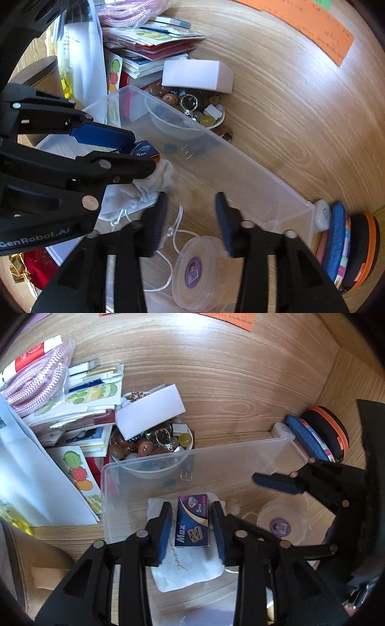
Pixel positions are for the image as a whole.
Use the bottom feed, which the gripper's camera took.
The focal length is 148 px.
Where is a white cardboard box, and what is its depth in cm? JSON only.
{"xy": [149, 411], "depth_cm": 13.5}
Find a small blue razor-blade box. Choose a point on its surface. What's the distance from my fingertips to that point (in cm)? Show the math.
Where the fingertips would meet: at (192, 508), depth ≈ 13.1 cm
Small blue razor-blade box: at (193, 523), depth ≈ 11.3 cm
Ahead = object depth - fingertip depth = 11.3 - 13.1 = -1.8 cm
Right of the fingertips ≈ 0.1 cm
Down from the fingertips ≈ 0.8 cm
Distance = √(ahead² + right² + down²) = √((-1.8)² + 0.1² + 0.8²) = 2.0 cm
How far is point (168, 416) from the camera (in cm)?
14.5
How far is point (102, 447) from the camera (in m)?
0.108
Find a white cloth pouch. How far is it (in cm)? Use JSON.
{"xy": [190, 568], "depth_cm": 10.5}
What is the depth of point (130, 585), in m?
0.042
